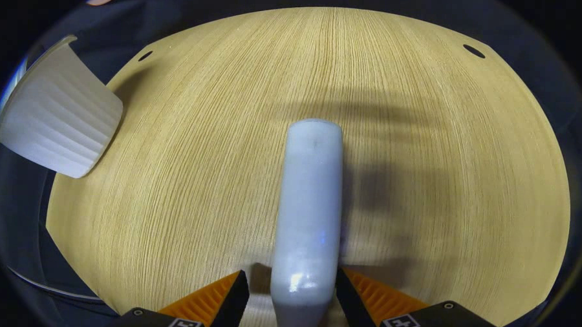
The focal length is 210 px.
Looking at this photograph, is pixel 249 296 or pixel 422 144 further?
pixel 422 144

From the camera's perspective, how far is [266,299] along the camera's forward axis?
107 mm

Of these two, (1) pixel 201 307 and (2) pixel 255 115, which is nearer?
(1) pixel 201 307

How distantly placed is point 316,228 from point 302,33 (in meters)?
0.29

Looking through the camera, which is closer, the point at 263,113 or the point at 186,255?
the point at 186,255

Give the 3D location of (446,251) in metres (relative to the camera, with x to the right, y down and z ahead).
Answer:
(0.109, 0.065, 0.100)

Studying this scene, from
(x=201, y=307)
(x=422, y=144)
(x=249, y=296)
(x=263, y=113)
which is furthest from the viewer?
(x=263, y=113)

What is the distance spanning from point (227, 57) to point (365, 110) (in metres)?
0.20

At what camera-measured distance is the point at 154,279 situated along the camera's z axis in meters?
0.12

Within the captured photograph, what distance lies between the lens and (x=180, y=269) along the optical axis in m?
0.12

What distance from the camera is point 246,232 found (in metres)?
0.13

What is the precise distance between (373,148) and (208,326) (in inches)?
6.30

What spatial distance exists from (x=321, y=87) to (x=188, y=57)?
0.24 metres

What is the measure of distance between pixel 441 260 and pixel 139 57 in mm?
704

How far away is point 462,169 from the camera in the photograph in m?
0.12

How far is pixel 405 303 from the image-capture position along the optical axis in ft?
0.22

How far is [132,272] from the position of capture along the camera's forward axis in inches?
4.88

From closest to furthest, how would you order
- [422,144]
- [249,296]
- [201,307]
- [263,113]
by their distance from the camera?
[201,307] → [249,296] → [422,144] → [263,113]

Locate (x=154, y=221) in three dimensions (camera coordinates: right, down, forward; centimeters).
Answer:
(-12.0, 5.4, 14.4)

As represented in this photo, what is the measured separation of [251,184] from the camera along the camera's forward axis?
0.15 metres

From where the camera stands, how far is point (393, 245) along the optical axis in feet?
0.36

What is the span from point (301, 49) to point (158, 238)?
0.27m

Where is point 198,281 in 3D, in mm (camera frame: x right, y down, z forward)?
(-69, 97, 117)
